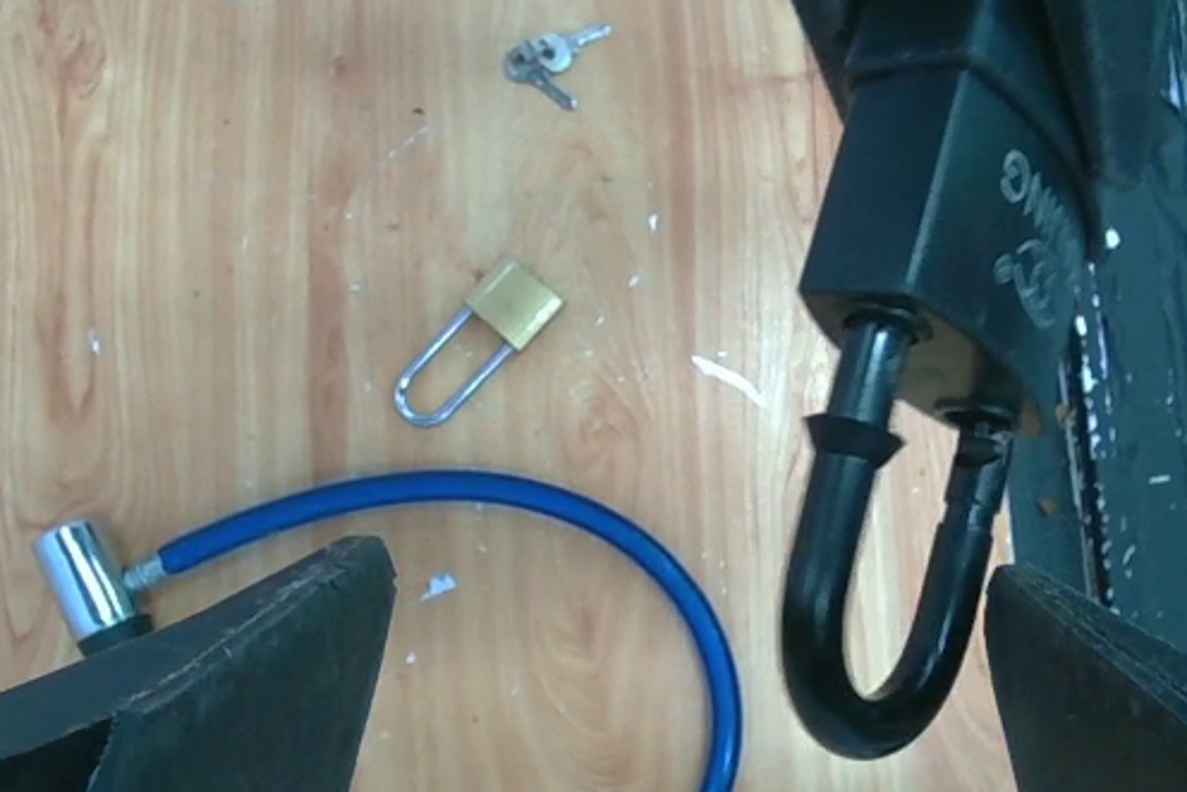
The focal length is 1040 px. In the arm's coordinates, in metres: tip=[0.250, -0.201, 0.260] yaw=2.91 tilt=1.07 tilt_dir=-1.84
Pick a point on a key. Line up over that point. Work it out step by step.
Key: at (527, 72)
Going straight down, the gripper lands at: (646, 622)
Error right in the image ≈ -0.054 m
Error up in the image ≈ 0.220 m
Image right, in the arm's axes = (cos(yaw), sin(yaw)) = (cos(2.91), sin(2.91)) = (-0.973, 0.230)
Image up, in the arm's axes = (-sin(yaw), cos(yaw)) = (-0.230, -0.973)
Move = error right × image right + error up × image up = -0.054 × (-0.973, 0.230) + 0.220 × (-0.230, -0.973) = (0.002, -0.226) m
Target = tip + move = (0.250, -0.201) + (0.002, -0.226) = (0.252, -0.427) m
Distance to move = √(0.002² + (-0.226)²) = 0.226 m
Lined up to begin with (within 0.02 m)? 0.226 ≥ 0.02, so no
